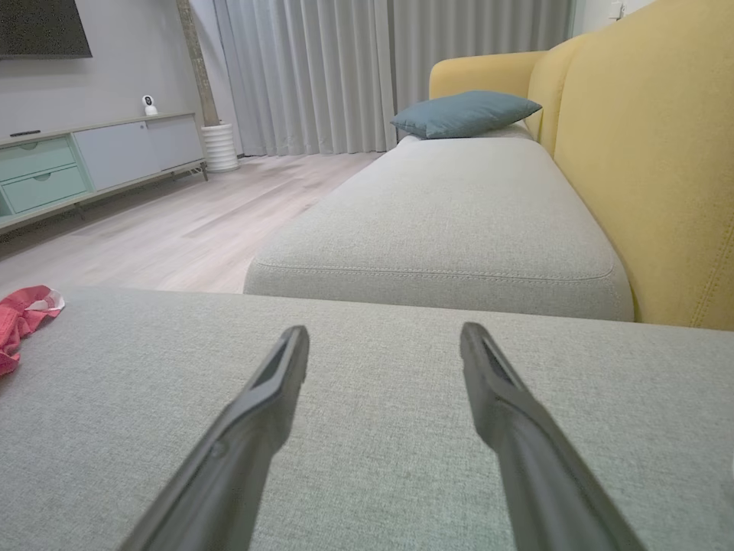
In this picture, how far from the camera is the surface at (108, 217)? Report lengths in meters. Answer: 2.30
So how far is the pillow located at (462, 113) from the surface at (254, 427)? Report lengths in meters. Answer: 1.59
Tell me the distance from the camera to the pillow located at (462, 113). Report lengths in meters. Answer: 1.47
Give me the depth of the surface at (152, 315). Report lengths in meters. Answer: 0.37
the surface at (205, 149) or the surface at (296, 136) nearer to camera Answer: surface at (205, 149)
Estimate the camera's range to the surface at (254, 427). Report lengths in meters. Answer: 0.07
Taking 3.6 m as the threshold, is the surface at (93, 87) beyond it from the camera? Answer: nope
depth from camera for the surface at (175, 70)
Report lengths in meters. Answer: 3.13
